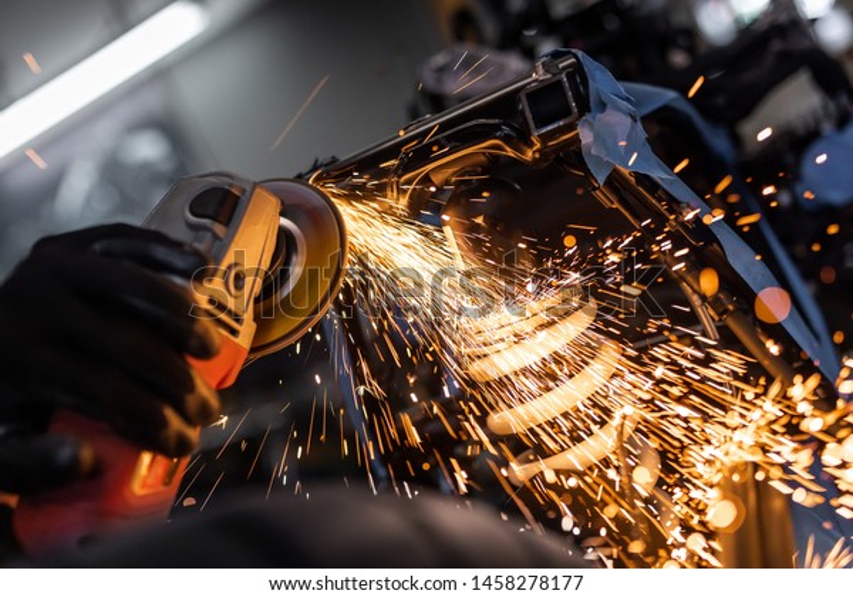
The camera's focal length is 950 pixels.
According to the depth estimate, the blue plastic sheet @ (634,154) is 28 inches from the camera.
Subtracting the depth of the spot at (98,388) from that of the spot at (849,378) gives 14 inches.
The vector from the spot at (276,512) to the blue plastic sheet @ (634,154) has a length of 16 inches.
